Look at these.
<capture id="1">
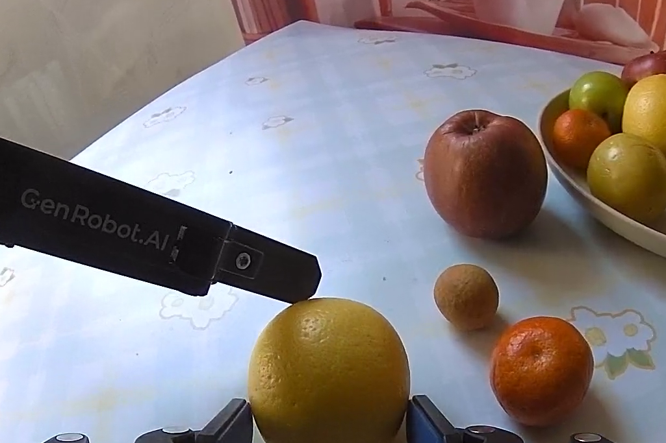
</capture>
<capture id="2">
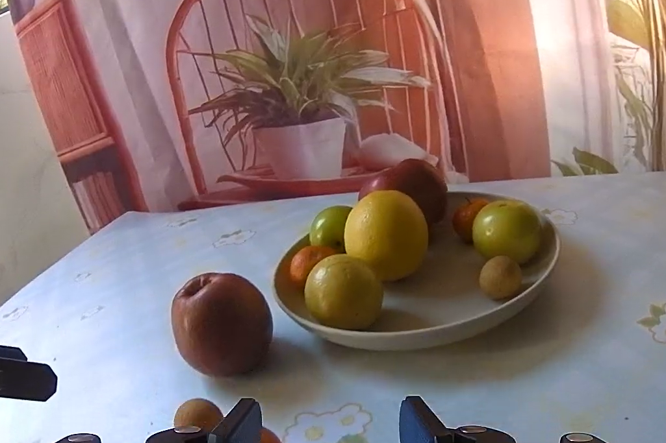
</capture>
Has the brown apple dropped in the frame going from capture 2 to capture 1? No.
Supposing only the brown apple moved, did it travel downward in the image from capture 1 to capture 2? Yes.
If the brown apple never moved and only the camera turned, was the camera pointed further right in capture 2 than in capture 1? Yes.
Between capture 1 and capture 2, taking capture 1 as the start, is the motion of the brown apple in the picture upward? No.
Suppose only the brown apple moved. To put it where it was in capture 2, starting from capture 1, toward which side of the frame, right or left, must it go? Left.
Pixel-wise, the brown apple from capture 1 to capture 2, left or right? Left.
